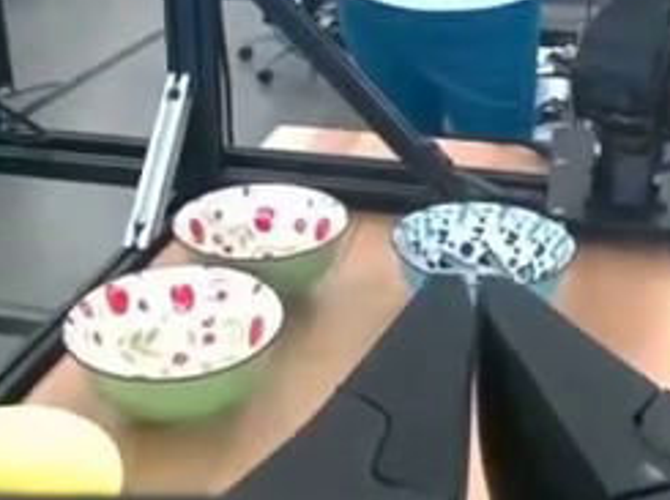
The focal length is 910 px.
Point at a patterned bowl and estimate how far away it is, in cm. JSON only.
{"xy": [471, 241], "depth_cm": 65.6}
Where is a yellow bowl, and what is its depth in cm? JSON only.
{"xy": [20, 449], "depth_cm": 42.1}
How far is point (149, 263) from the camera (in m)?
0.706
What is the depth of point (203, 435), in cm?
49.1
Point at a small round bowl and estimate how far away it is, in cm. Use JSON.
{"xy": [173, 331], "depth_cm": 54.8}
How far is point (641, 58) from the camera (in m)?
0.657
